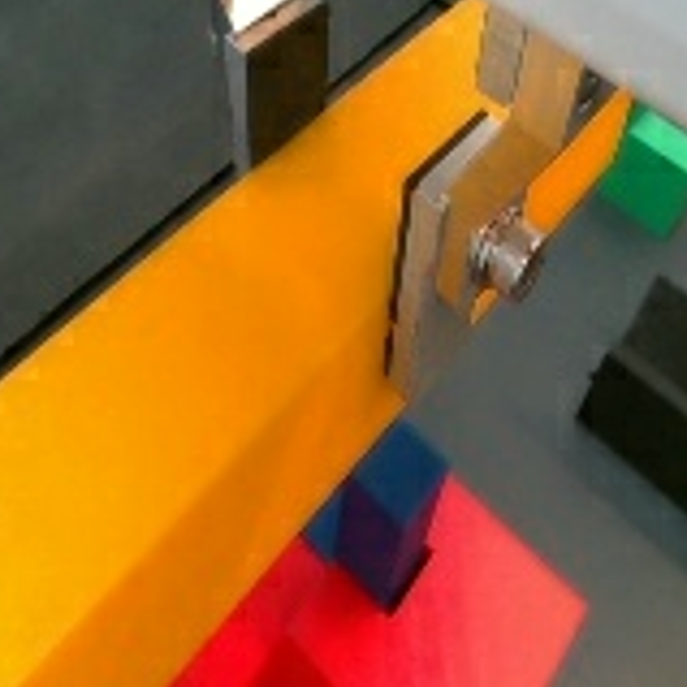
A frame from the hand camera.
sensor-to-green stepped block at (658, 170) distance ... 20 inches.
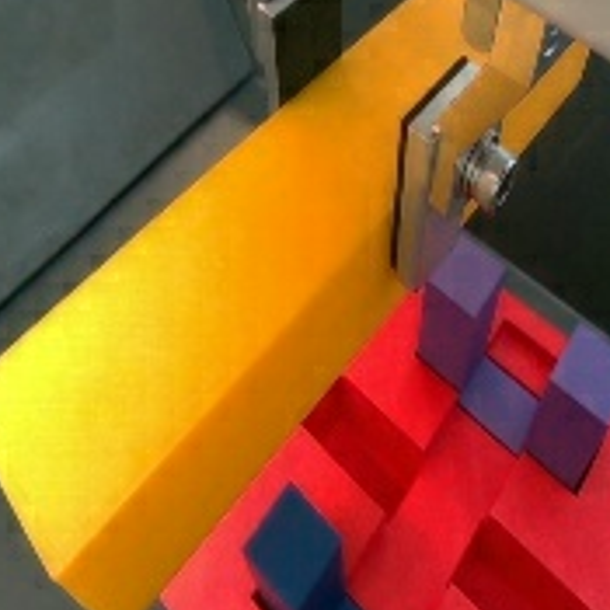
sensor-to-point (106, 468) distance ... 4 inches.
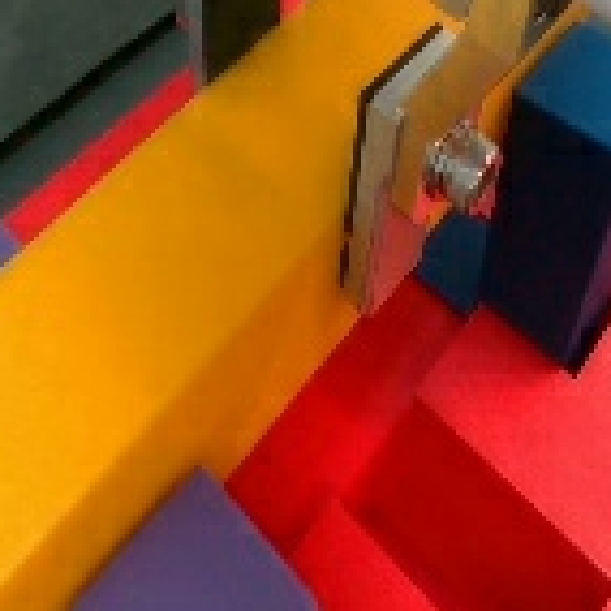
sensor-to-blue square post at (591, 174) distance ... 6 inches.
